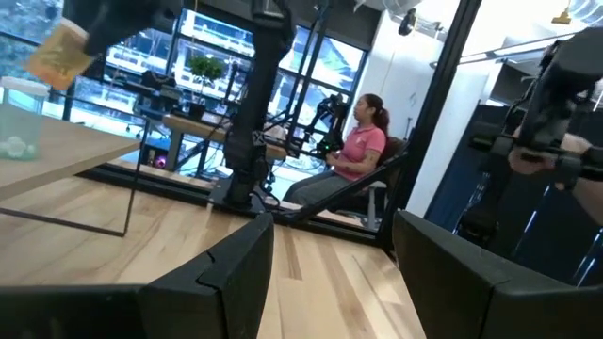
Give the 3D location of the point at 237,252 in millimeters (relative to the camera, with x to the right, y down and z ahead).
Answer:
(-16, 19, 73)

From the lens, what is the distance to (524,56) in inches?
134.73

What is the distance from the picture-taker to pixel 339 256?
62.2 centimetres

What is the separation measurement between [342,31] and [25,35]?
3.907 m

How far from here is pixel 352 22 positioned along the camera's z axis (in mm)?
4153

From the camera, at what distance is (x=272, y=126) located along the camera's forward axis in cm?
216.3

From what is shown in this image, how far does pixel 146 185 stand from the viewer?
638mm

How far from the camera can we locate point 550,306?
45mm

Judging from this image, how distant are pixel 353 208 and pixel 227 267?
2.239 m

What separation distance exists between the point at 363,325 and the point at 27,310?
0.449 meters

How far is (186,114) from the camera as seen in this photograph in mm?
2095

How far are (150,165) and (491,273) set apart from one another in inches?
103.09

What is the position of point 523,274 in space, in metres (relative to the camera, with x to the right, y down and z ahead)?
(0.045, 0.021, 0.062)

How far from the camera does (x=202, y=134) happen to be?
1902mm

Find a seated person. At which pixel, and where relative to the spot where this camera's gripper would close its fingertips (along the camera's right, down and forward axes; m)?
[350,155], offset (0.299, -0.128, 1.929)

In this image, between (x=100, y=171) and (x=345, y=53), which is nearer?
(x=100, y=171)

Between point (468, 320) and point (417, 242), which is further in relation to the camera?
point (417, 242)

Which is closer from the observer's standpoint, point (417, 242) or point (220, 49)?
point (417, 242)
